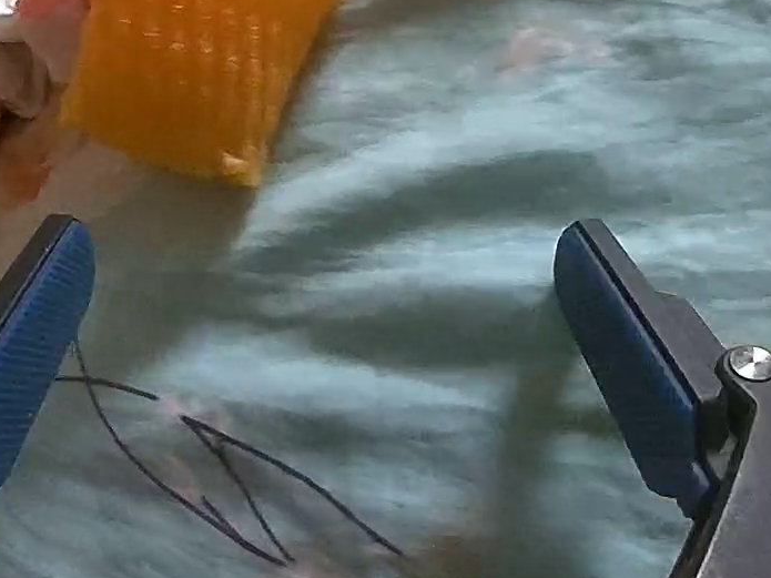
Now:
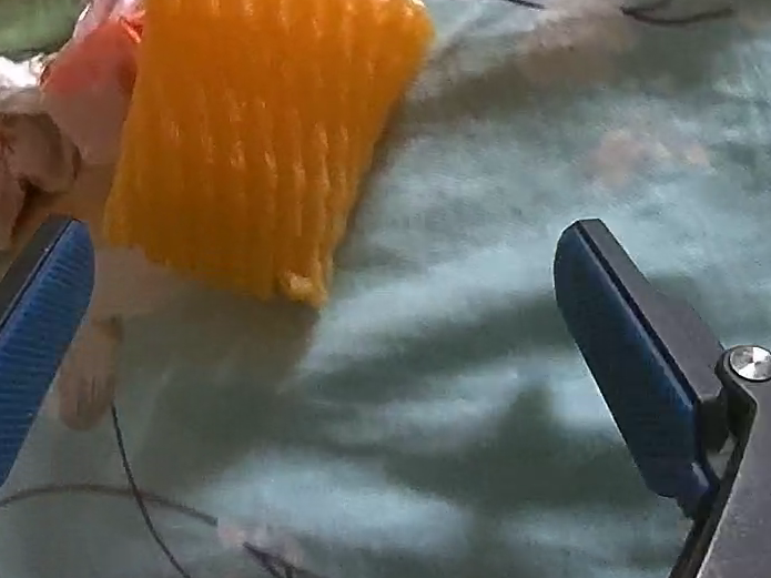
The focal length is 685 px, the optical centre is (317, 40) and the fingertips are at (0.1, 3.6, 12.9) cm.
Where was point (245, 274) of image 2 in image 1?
[185, 158]
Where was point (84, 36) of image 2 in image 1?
out of view
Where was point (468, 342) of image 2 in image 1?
[386, 216]
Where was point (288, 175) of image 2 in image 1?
[225, 64]
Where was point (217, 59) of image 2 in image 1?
out of view
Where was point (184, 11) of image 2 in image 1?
out of view
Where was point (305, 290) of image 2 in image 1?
[238, 167]
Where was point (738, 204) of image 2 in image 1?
[636, 90]
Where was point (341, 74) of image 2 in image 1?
out of view
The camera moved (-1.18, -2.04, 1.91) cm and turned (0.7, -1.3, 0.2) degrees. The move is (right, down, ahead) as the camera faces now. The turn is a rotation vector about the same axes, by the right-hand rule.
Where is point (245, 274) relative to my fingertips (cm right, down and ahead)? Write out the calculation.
Same point in image 1: (185, 158)
Lens distortion: too large to triangulate
Estimated depth ≈ 13.8 cm
Right of the camera ≈ -1.5 cm
Down from the camera ≈ 4.9 cm
Offset = (right, down, depth) - fingertips = (-1.5, 4.9, 13.8) - (0.1, 3.6, 12.9) = (-1.6, 1.3, 0.9) cm
Between the fingers? maybe
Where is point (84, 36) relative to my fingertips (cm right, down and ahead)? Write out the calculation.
Same point in image 1: out of view, so can't triangulate
Estimated depth ≈ 18.5 cm
Right of the camera ≈ -6.5 cm
Down from the camera ≈ -0.1 cm
Offset = (right, down, depth) - fingertips = (-6.5, -0.1, 18.5) - (0.1, 3.6, 12.9) = (-6.6, -3.7, 5.6) cm
Between the fingers? no
